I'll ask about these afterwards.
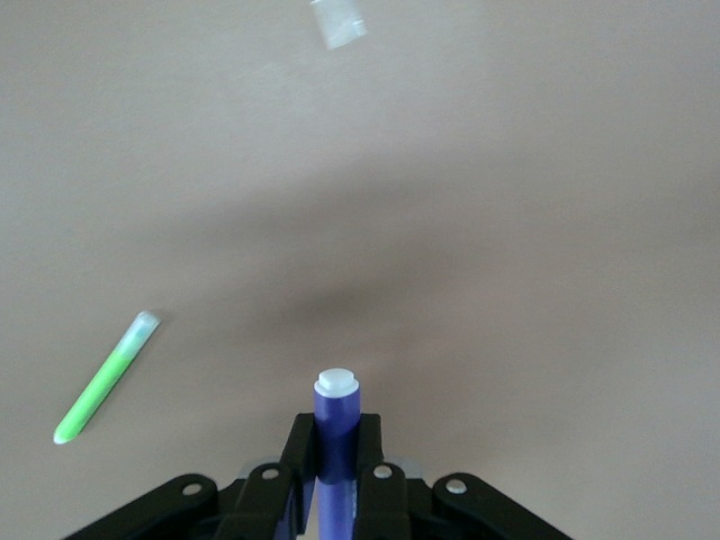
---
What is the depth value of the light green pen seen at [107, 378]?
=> 13 inches or so.
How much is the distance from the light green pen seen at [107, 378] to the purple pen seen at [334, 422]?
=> About 11 inches, straight-line.
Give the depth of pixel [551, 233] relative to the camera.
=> Depth: 13 inches.
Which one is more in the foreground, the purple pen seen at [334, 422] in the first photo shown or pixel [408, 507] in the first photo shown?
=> Pixel [408, 507] in the first photo shown is the nearer one.
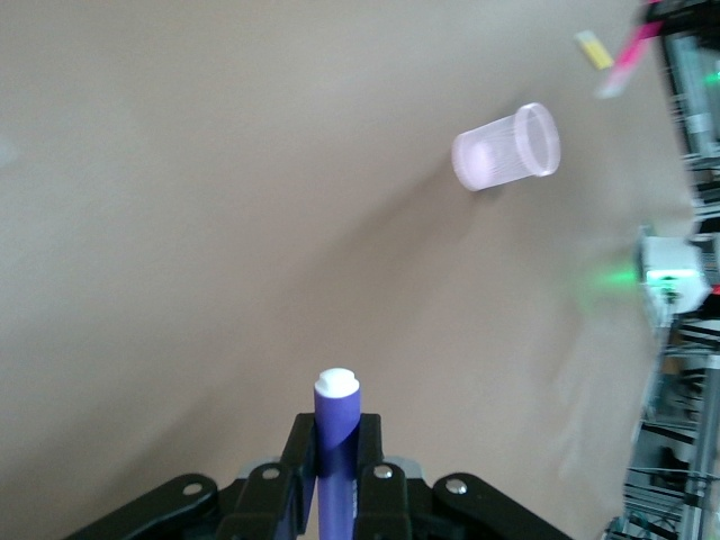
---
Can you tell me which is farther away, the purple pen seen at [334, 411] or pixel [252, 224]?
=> Pixel [252, 224] lies farther out.
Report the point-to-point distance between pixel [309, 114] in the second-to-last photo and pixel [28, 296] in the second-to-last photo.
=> It comes to 10 inches.
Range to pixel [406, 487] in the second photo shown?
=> It's roughly 4 inches from the lens.
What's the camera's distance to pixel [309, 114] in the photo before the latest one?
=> It's 12 inches away.
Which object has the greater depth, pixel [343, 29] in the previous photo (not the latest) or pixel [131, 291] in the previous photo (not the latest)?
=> I think pixel [131, 291] in the previous photo (not the latest).
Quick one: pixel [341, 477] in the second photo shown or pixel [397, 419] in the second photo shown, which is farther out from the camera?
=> Pixel [397, 419] in the second photo shown, by depth.
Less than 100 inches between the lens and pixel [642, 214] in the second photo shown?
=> yep
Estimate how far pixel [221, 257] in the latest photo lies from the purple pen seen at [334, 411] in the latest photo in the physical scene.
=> Straight line: 9 inches.
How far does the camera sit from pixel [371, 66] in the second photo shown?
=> 19 inches, roughly.
